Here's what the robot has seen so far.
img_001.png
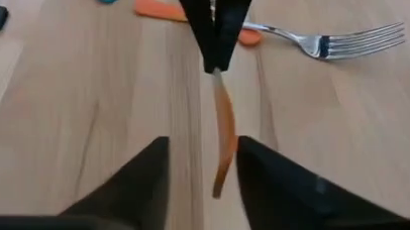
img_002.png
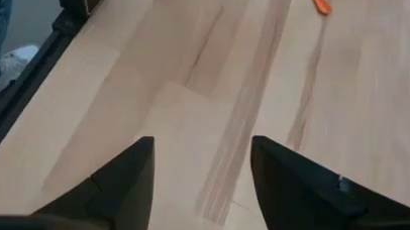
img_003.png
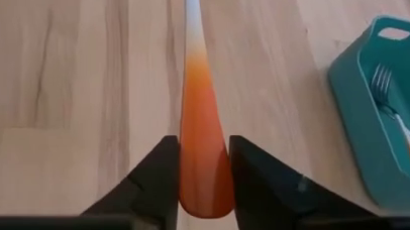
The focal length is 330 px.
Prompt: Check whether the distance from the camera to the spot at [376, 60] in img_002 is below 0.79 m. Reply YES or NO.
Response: YES

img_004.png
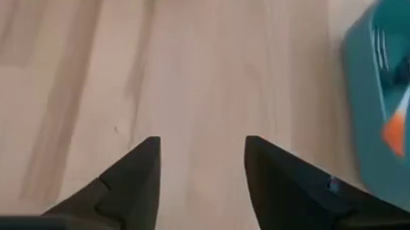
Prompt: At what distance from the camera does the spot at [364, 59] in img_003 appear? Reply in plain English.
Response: The spot at [364, 59] in img_003 sits about 0.434 m away.

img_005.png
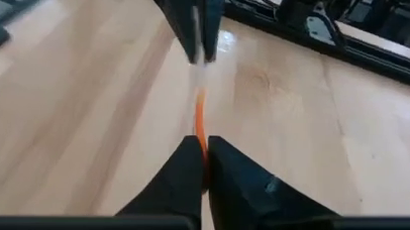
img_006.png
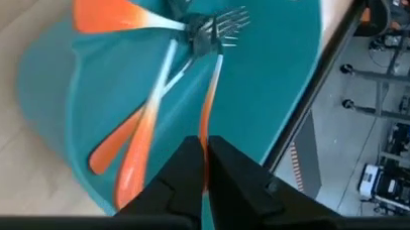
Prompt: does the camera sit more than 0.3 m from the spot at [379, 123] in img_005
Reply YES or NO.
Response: YES

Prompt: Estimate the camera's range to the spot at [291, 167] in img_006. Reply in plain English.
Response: Its depth is about 3.088 m.

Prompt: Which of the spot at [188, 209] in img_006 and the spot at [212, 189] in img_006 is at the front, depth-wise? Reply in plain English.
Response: The closer one is the spot at [188, 209] in img_006.

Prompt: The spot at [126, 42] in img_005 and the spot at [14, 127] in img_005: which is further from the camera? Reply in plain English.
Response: the spot at [126, 42] in img_005

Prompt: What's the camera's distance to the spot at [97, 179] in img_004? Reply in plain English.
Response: Roughly 0.073 m from the viewpoint.

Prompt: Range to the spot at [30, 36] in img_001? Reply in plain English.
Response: Estimated at 0.259 m.

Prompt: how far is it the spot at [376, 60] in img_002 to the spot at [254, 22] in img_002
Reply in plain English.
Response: About 0.149 m apart.

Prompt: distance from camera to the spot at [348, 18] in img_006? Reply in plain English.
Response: Its depth is about 0.560 m.

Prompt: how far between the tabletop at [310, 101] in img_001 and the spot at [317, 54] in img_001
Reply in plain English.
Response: Best guess: 0.044 m.

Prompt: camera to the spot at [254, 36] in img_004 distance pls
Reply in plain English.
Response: It's 0.319 m away.

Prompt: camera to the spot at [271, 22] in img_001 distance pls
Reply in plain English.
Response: Roughly 0.275 m.

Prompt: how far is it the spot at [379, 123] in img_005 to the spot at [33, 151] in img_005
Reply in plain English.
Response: I get 0.427 m.

